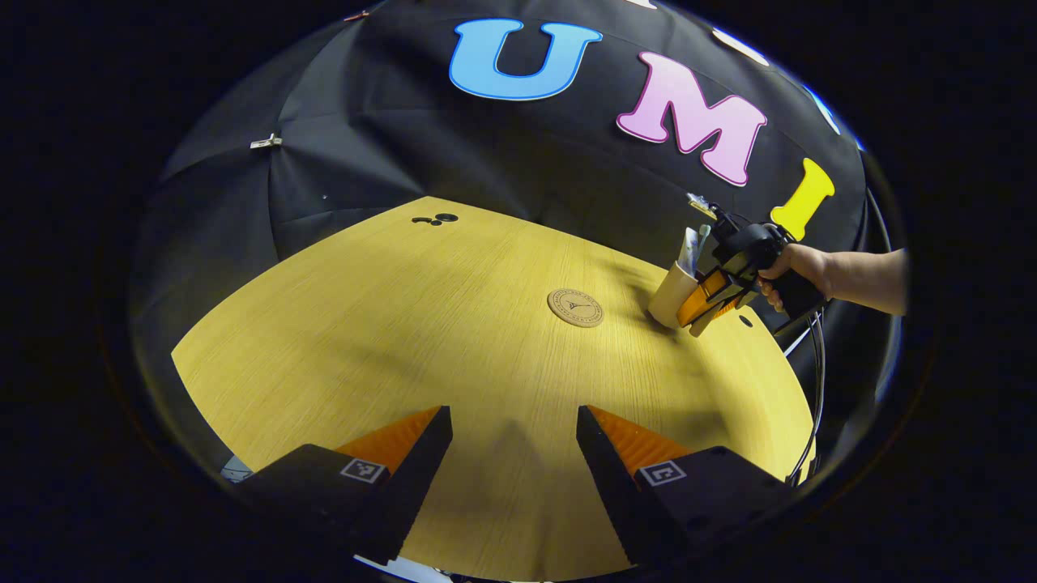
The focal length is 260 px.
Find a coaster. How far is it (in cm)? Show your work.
Position in the image: (575, 308)
Endpoints: (546, 298), (603, 317)
Span in pixels = √((603 − 546)² + (317 − 298)²) = 60 px
Physical span ≈ 9.2 cm
Depth = focal length × physical span ÷ span in pixels = 260 × 9.2 ÷ 60 = 39.9 cm
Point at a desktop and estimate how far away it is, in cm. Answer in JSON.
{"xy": [421, 324], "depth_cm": 27.4}
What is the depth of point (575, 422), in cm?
21.7
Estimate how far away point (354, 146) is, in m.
0.437
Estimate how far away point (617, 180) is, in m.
0.507
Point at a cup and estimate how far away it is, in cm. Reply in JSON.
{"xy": [672, 295], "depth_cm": 36.0}
